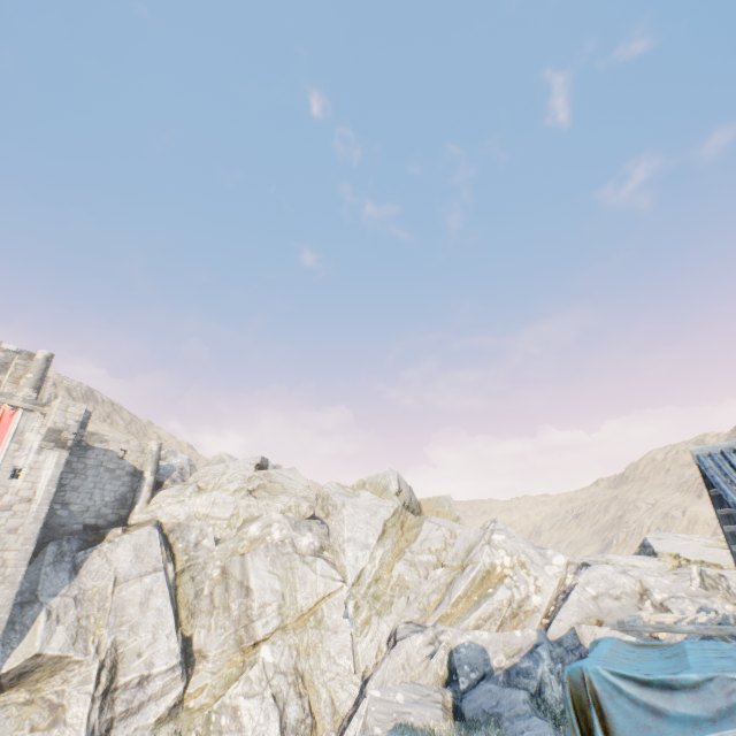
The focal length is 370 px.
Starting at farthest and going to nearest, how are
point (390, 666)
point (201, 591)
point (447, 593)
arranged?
point (201, 591)
point (447, 593)
point (390, 666)

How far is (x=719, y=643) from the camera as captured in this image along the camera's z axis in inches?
273

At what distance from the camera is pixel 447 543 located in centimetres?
2578

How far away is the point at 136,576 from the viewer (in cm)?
2262

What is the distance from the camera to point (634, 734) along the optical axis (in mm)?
5320

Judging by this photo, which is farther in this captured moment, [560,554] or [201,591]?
[201,591]

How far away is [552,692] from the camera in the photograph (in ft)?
43.7

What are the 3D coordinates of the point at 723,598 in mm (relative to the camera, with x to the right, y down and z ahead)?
(16200, 10495, 16750)

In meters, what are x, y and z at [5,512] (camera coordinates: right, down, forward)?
(-18.83, 7.49, 19.09)

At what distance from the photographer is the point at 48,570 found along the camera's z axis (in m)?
21.2

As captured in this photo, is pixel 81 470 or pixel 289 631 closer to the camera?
pixel 289 631

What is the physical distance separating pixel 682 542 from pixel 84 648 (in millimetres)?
37050

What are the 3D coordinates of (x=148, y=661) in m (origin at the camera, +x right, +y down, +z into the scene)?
(-11.85, 15.89, 19.91)

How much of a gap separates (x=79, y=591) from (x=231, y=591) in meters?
8.32

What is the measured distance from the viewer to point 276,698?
1845cm

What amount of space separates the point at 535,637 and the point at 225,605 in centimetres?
1774

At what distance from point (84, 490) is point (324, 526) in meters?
16.4

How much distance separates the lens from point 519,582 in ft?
62.3

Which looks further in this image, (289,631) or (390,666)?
(289,631)

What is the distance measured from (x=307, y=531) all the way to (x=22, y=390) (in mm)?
21750

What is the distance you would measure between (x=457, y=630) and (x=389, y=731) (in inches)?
266

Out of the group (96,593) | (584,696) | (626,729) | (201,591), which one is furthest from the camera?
(201,591)

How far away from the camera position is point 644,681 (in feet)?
17.9
